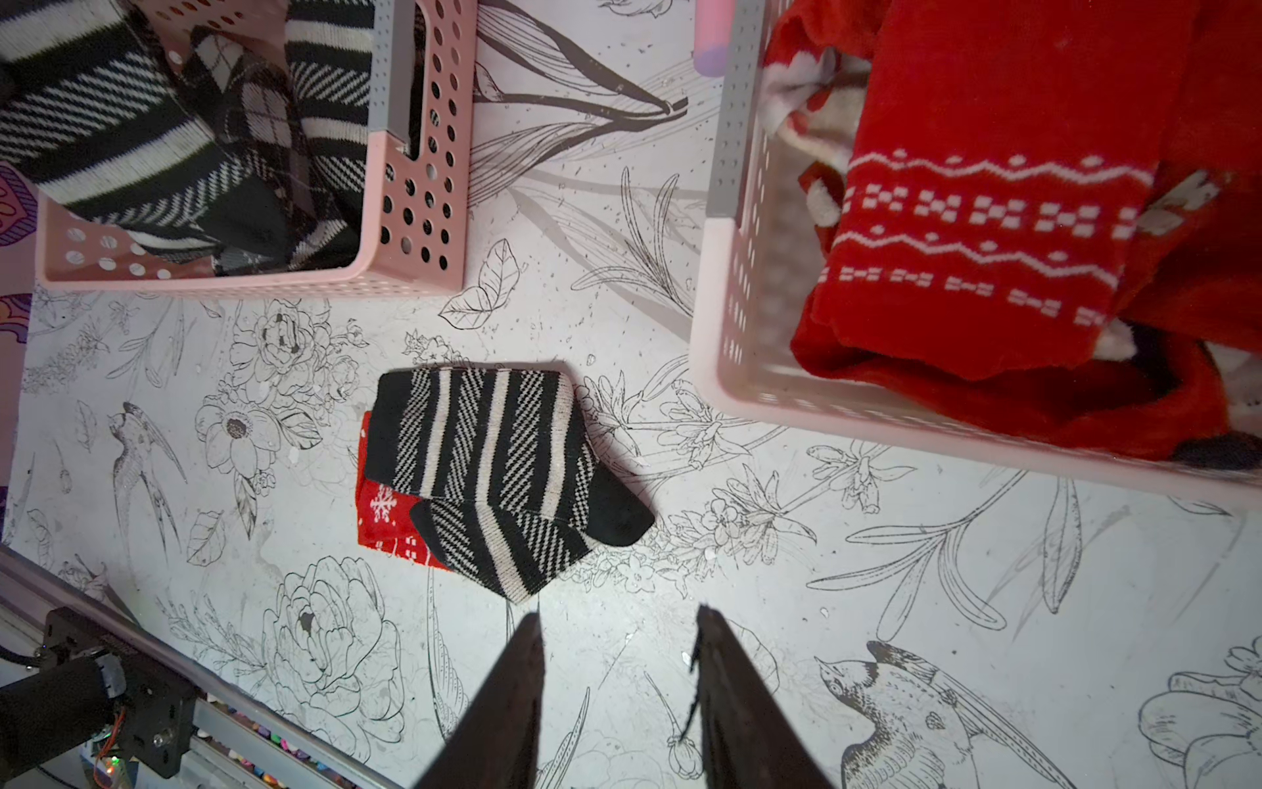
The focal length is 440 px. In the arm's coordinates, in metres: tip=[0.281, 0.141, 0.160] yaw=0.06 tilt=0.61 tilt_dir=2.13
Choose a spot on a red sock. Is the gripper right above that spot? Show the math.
Red sock: at (384, 513)
Where the gripper would land: (711, 505)
Gap right in the picture ≈ -0.209 m
Gap up in the picture ≈ -0.015 m
Picture right, in the arm's axes = (cos(yaw), sin(yaw)) = (cos(0.06), sin(0.06)) = (0.998, 0.060)
Picture up, in the arm's axes = (-sin(yaw), cos(yaw)) = (-0.060, 0.998)
Move = gap right × picture right + gap up × picture up = -0.209 × (0.998, 0.060) + (-0.015) × (-0.060, 0.998) = (-0.208, -0.028) m
Goal = tip + move = (0.281, 0.141) + (-0.208, -0.028) = (0.073, 0.113) m
Length of the move = √((-0.208)² + (-0.028)²) = 0.210 m
Lined up (within 0.02 m)? 0.210 ≥ 0.02, so no
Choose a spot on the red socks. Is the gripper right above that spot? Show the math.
Red socks: at (989, 224)
Where the gripper would land: (711, 505)
Gap right in the picture ≈ 0.098 m
Gap up in the picture ≈ 0.103 m
Picture right, in the arm's axes = (cos(yaw), sin(yaw)) = (cos(0.06), sin(0.06)) = (0.998, 0.060)
Picture up, in the arm's axes = (-sin(yaw), cos(yaw)) = (-0.060, 0.998)
Move = gap right × picture right + gap up × picture up = 0.098 × (0.998, 0.060) + 0.103 × (-0.060, 0.998) = (0.092, 0.109) m
Goal = tip + move = (0.281, 0.141) + (0.092, 0.109) = (0.373, 0.250) m
Length of the move = √(0.092² + 0.109²) = 0.143 m
Lined up (within 0.02 m)? 0.143 ≥ 0.02, so no
